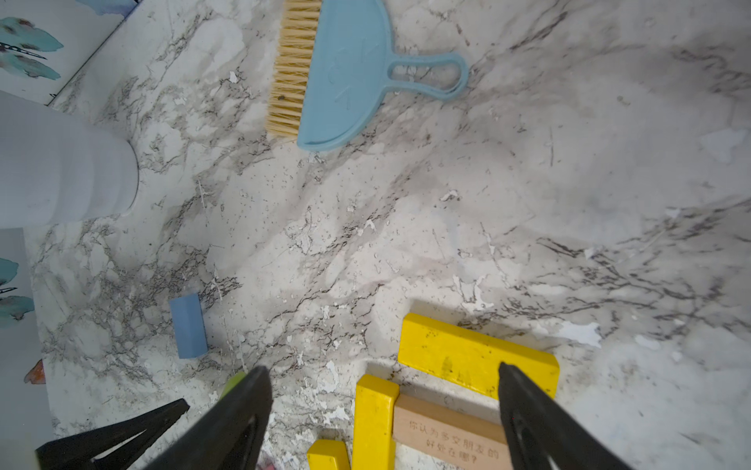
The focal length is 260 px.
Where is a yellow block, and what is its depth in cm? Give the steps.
Position in the image: (459, 353)
Edge pixels: (470, 389), (486, 335)
Apparent size = √((486 - 470)² + (389 - 335)²) = 56 px
True size ≈ 3.3 cm
Depth = focal length · true size / apparent size = 260 · 3.3 / 56 = 15.3 cm
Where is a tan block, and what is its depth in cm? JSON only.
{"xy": [447, 436], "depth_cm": 17.1}
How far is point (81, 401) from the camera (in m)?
0.411
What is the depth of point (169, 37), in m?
0.289
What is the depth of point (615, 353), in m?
0.144
